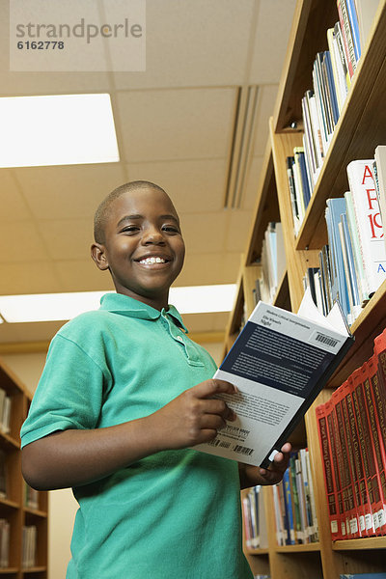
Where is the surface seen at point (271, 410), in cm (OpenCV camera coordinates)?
(12, 18, 85)

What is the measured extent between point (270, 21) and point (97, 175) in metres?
1.34

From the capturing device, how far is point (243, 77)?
8.88 ft

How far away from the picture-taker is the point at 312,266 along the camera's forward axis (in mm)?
1677

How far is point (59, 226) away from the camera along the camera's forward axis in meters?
3.79

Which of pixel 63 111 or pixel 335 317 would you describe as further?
pixel 63 111

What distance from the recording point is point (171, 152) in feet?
10.5

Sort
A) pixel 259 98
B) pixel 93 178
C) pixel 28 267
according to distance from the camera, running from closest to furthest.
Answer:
pixel 259 98
pixel 93 178
pixel 28 267

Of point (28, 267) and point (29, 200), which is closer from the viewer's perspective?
point (29, 200)

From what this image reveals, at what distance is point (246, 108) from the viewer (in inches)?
114

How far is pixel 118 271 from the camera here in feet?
3.73

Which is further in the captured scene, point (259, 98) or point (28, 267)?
point (28, 267)

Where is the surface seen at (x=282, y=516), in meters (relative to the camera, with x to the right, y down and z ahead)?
(0.34, 0.86, 2.16)

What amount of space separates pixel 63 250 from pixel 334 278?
3.09 metres

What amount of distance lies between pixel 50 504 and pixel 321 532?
432 centimetres

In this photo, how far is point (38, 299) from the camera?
16.0 ft

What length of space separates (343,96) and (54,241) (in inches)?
119

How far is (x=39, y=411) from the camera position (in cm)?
83

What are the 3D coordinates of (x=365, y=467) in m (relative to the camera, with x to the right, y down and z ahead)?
(0.35, 0.36, 1.16)

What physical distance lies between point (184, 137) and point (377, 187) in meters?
2.11

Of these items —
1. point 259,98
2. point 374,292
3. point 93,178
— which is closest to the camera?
point 374,292

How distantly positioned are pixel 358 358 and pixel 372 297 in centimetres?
34

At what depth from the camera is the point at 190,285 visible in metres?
4.91
